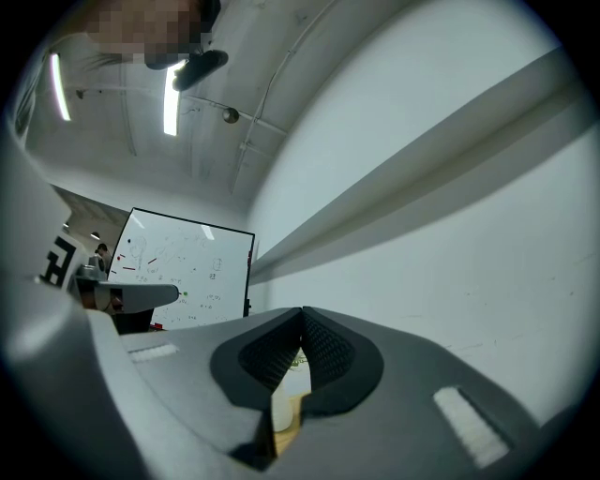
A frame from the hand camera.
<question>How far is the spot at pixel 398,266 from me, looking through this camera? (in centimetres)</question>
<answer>Approx. 37.2 centimeters.</answer>
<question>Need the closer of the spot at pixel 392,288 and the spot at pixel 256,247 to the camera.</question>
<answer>The spot at pixel 392,288.</answer>
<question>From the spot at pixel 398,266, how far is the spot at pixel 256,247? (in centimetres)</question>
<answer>Approx. 114.5 centimeters.</answer>
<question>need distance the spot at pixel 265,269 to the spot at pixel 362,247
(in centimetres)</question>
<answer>Approx. 108.8 centimeters.</answer>
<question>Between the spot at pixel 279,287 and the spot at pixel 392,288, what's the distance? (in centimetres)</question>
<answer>Approx. 80.9 centimeters.</answer>
